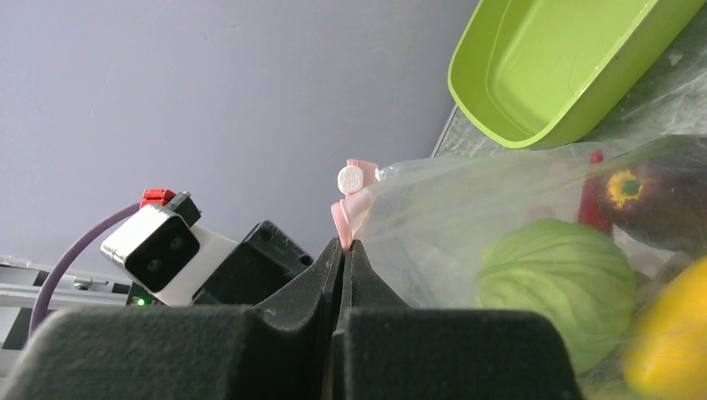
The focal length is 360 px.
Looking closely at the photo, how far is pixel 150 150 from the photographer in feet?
2.175

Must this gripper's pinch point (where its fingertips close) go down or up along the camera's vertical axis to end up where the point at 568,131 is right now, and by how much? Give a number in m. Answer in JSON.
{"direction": "up", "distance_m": 0.093}

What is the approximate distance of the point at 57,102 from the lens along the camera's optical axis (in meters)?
0.600

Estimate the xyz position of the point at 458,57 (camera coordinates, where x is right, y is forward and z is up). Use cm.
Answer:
(16.0, 58.2, 22.8)

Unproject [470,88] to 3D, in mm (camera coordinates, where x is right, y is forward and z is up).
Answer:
(176, 574, 174)

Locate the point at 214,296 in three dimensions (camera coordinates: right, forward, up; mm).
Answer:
(-92, 227, -62)

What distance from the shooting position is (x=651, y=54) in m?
0.357

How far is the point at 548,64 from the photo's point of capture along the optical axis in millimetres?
502

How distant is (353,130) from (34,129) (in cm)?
55.5

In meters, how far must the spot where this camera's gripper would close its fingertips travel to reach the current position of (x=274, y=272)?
0.112

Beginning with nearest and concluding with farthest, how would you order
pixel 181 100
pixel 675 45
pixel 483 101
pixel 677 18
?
pixel 677 18 < pixel 675 45 < pixel 483 101 < pixel 181 100

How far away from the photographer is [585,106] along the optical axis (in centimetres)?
37.2

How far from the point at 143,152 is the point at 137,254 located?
1.798 feet

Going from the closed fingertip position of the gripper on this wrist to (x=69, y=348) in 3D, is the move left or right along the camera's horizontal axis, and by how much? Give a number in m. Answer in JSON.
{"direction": "left", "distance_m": 0.019}

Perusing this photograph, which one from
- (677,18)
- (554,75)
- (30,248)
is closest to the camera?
(677,18)

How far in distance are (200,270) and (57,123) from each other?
58.9 centimetres

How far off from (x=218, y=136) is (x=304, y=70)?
0.664 ft

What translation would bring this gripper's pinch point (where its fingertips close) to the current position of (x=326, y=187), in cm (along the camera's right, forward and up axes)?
(-6.6, 62.6, 4.3)

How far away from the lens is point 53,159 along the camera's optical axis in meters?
0.639

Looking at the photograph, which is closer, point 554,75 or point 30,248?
point 554,75

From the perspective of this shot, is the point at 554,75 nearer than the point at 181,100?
Yes

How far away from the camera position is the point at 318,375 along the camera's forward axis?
0.200 feet

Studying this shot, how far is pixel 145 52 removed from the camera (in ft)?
1.930

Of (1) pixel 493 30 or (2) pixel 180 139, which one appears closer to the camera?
(1) pixel 493 30

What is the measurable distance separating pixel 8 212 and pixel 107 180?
7.47 inches

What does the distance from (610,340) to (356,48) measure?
0.575m

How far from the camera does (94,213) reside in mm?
696
